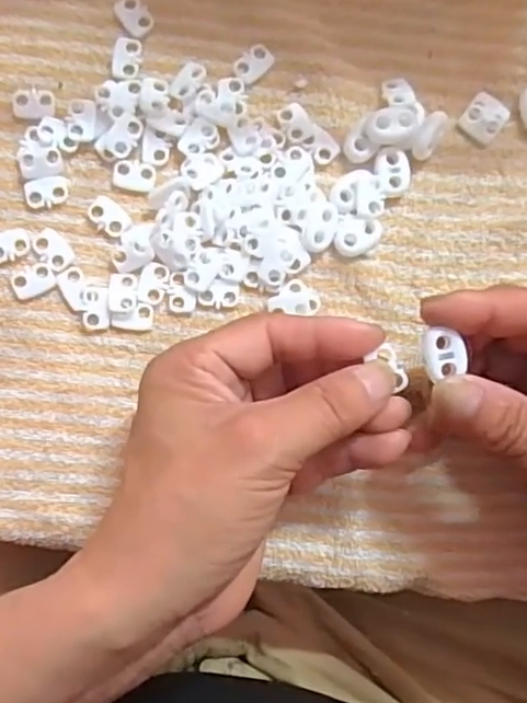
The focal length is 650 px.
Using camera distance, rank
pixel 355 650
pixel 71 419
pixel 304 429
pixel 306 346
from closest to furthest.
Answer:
pixel 304 429
pixel 306 346
pixel 71 419
pixel 355 650

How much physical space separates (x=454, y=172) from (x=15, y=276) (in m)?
0.204

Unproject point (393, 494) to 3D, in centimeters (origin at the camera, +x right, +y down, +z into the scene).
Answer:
(5.8, 6.4, 29.6)

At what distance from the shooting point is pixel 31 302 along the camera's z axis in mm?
279

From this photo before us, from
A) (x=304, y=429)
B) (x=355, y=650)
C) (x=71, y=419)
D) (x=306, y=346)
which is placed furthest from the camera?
(x=355, y=650)

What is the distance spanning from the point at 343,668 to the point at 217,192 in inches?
10.33

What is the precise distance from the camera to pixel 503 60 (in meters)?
0.317

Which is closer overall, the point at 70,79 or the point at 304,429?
the point at 304,429

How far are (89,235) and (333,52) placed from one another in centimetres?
13.9

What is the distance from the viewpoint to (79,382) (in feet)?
0.923

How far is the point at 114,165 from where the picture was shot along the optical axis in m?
0.286

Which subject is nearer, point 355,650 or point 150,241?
point 150,241

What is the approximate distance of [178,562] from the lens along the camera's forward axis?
0.659 feet

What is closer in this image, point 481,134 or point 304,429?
point 304,429

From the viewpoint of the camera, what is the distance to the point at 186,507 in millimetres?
204

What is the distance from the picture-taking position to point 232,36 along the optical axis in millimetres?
297

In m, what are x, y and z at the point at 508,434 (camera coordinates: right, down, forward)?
(0.086, 0.029, 0.238)

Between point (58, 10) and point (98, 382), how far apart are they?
16.6cm

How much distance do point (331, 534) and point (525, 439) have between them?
0.098m

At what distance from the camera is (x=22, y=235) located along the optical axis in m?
0.279

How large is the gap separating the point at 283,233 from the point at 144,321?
73 millimetres

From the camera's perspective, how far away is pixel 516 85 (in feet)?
1.035

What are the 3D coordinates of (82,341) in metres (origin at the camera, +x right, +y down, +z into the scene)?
(-0.080, -0.005, 0.282)
